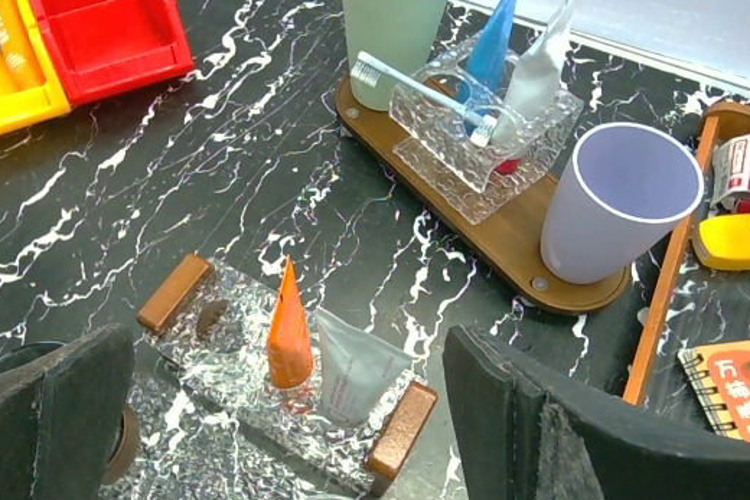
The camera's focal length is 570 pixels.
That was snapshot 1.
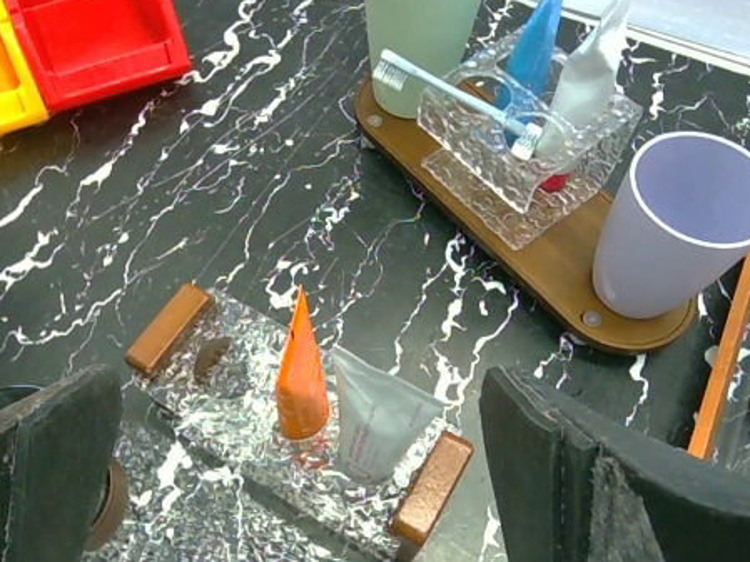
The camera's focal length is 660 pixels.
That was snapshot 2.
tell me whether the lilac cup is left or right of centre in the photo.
Right
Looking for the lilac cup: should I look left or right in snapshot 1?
Right
